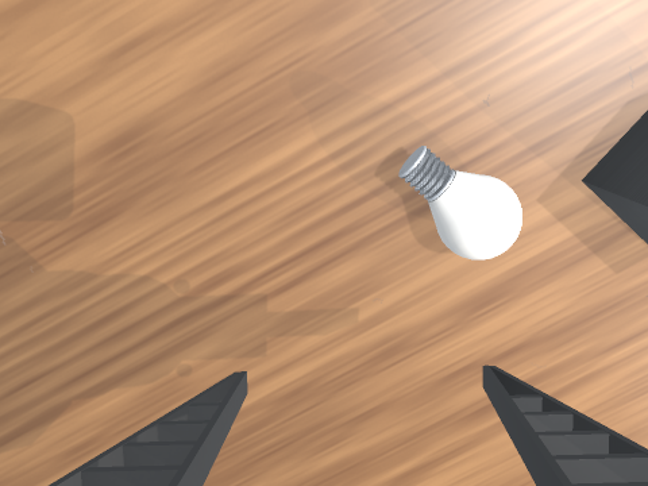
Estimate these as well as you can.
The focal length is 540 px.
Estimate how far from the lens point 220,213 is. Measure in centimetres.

20.1 cm

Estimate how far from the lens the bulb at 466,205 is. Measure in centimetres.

17.3 cm

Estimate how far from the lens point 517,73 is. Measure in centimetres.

18.6 cm

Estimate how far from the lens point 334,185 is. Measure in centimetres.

19.8 cm

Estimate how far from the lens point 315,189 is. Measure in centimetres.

19.8 cm

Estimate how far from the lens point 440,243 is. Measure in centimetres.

20.4 cm

